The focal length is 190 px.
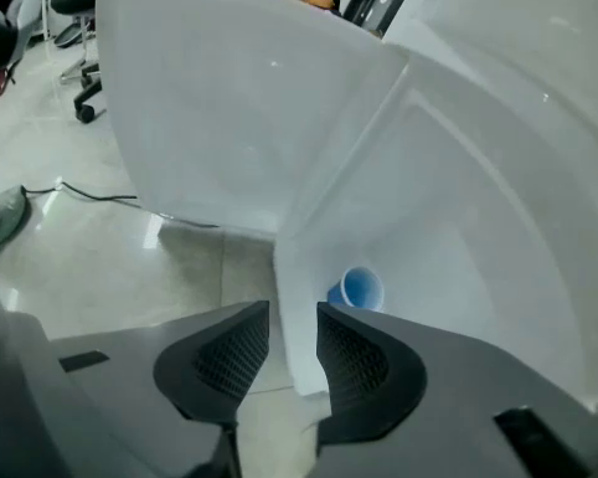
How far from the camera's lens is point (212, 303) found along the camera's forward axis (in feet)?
1.103

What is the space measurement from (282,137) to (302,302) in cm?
27.7

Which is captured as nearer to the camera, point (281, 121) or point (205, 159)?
point (281, 121)

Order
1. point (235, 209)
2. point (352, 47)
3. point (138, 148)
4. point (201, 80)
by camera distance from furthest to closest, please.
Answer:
point (235, 209) > point (138, 148) > point (201, 80) > point (352, 47)

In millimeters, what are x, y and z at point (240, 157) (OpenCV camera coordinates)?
(-78, -105, 222)

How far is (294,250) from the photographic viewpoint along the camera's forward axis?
1.251ft

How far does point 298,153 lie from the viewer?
22.1 centimetres

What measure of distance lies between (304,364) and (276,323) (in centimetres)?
9.2

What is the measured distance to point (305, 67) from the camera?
13.0 centimetres

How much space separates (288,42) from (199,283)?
39.3 centimetres

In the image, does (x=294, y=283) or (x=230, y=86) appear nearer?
(x=230, y=86)

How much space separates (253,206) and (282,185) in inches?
2.73

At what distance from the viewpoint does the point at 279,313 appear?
36.2 centimetres

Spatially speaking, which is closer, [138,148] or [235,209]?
[138,148]

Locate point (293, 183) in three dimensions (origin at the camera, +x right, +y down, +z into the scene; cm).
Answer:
(-0.8, -8.2, 26.7)

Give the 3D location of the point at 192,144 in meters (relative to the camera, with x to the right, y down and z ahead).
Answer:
(-0.136, -0.116, 0.199)

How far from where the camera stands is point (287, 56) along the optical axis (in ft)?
0.397

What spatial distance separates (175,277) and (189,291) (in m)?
0.038

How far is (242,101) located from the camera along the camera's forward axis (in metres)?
0.159

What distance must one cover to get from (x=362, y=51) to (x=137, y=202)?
0.499m

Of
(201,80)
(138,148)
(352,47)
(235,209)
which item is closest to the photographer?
(352,47)

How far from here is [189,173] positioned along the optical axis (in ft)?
0.778

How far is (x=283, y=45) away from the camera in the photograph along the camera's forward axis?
112 mm
